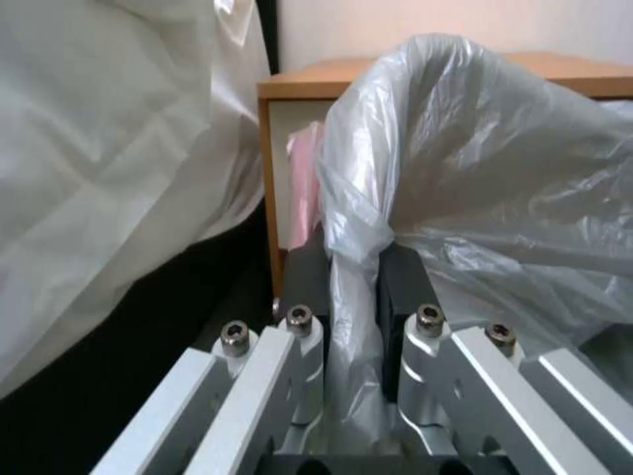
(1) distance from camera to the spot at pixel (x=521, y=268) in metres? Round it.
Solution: 0.15
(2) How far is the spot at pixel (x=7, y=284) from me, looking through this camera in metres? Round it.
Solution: 0.16
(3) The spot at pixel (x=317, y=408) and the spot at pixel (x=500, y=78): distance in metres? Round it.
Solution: 0.12
